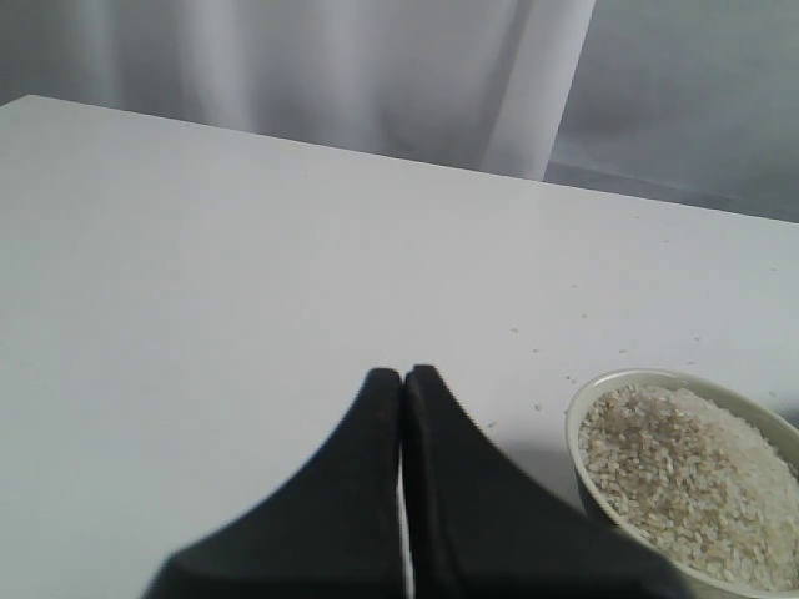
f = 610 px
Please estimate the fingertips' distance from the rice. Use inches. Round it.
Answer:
~8 in.
